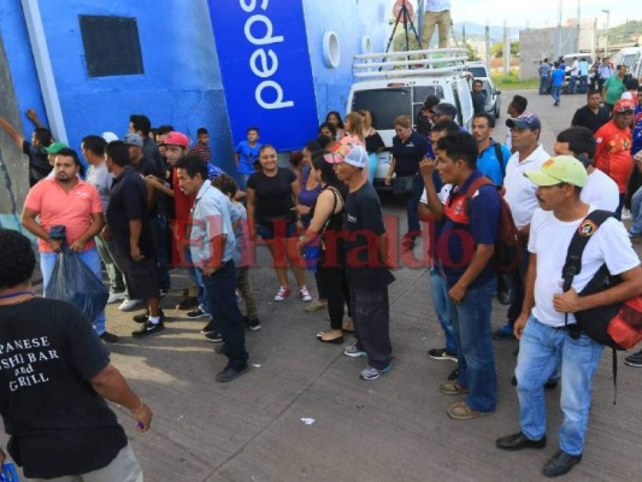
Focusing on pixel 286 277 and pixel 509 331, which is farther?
pixel 286 277

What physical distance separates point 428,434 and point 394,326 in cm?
154

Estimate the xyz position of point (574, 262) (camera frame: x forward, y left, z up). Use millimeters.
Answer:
(2498, -1200, -101)

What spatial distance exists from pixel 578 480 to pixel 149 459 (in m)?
2.49

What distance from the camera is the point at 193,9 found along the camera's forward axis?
26.2 feet

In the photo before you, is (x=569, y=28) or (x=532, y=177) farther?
(x=569, y=28)

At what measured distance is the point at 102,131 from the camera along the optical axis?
22.5ft

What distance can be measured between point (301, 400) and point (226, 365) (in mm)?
787

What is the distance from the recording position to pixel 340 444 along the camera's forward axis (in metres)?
3.28

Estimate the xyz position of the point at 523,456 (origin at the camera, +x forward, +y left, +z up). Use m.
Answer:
(3.03, -1.16, -1.24)

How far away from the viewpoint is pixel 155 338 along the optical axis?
194 inches

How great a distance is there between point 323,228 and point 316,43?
22.8 ft

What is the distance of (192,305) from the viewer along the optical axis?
5531 millimetres

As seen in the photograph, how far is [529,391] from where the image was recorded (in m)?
2.88

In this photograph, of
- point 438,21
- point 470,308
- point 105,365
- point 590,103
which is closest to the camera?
point 105,365

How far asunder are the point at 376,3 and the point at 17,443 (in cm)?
1556

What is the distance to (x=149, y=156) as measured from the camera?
19.7 ft

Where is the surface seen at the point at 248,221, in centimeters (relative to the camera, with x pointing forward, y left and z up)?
(530, 72, 19)

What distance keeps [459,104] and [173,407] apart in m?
6.83

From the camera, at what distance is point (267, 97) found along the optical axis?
7.66 meters

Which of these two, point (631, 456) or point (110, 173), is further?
point (110, 173)

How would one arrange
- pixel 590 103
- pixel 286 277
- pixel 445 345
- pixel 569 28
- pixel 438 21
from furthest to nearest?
pixel 569 28, pixel 438 21, pixel 590 103, pixel 286 277, pixel 445 345

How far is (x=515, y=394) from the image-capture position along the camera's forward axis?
3.64m
